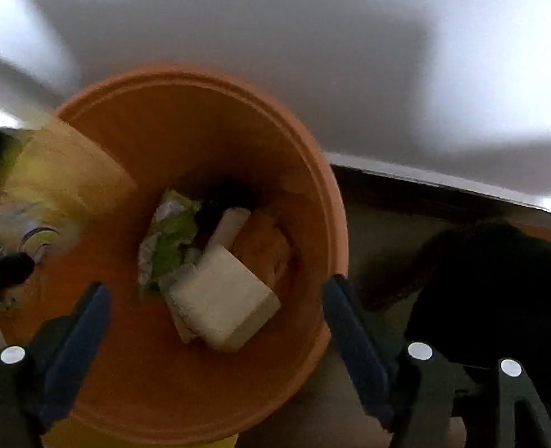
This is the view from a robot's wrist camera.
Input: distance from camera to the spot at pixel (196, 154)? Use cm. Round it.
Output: about 32 centimetres
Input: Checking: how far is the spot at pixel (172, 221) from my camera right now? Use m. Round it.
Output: about 0.37 metres
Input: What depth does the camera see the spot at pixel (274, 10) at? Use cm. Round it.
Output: about 16 centimetres
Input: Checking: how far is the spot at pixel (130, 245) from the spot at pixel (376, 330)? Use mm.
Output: about 335 millimetres
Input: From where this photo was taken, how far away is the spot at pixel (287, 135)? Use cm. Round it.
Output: about 19 centimetres
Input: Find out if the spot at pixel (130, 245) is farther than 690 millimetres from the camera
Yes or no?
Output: no
